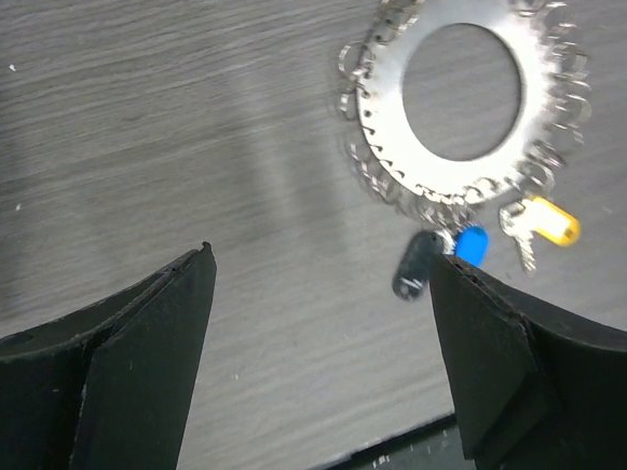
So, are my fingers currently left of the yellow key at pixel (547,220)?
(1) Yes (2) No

1

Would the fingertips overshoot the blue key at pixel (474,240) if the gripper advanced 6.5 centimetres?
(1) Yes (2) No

2

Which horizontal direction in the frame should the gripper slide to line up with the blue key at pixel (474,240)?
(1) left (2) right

2

